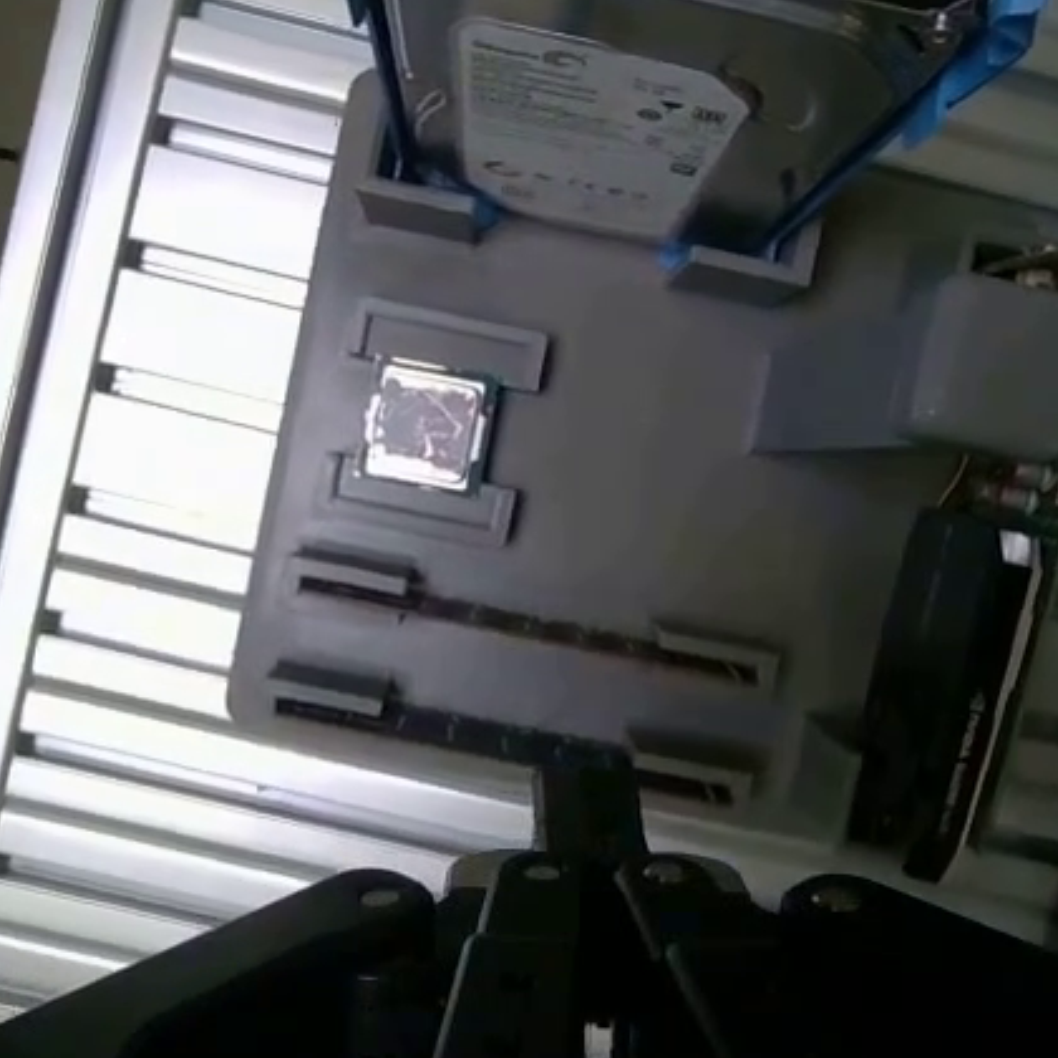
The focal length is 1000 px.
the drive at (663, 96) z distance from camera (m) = 0.198
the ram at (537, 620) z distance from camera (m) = 0.307
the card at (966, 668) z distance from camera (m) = 0.239
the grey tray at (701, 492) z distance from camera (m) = 0.307
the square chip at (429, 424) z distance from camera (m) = 0.294
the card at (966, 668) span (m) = 0.087
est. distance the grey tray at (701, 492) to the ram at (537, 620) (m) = 0.064
